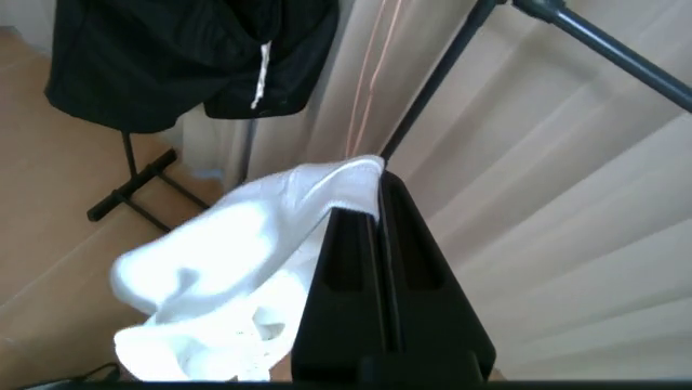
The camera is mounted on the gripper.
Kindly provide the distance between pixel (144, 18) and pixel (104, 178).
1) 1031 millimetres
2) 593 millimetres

1

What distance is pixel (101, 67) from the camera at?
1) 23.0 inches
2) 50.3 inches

1

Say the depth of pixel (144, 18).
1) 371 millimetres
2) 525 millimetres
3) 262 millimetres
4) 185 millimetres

2

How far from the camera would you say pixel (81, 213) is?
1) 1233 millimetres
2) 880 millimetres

1

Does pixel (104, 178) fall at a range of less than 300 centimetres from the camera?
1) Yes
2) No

1

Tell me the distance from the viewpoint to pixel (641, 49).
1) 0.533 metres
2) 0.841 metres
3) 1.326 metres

1

